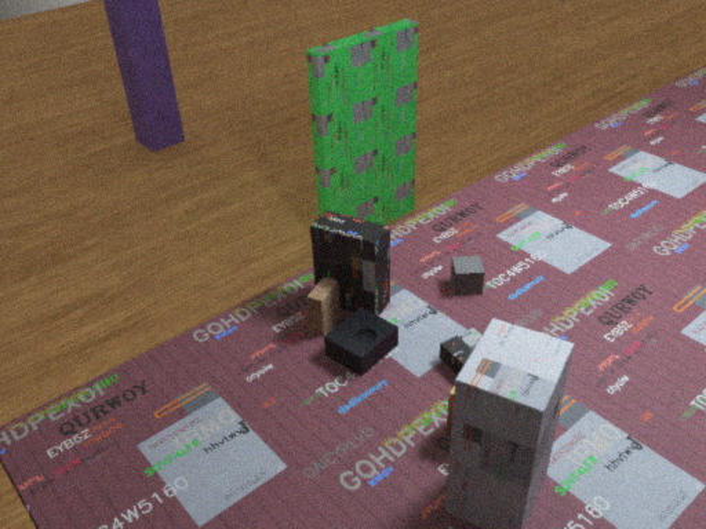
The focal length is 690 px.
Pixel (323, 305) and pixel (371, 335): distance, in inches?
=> 2.5
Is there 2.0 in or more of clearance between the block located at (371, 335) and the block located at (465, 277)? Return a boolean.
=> true
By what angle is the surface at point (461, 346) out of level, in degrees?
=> 0
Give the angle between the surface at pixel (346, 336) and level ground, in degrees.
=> 0
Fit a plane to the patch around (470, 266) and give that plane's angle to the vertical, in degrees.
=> 88
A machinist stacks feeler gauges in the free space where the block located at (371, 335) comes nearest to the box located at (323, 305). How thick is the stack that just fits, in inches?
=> 0.8
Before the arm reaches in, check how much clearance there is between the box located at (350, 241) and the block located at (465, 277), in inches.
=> 3.1
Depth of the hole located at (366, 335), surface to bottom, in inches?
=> 0.2
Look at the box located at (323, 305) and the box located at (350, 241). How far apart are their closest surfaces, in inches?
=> 0.5
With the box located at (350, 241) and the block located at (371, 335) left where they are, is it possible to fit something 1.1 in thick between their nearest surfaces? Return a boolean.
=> false
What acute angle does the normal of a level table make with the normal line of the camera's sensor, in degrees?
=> 54
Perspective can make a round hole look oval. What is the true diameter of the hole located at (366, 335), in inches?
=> 0.9
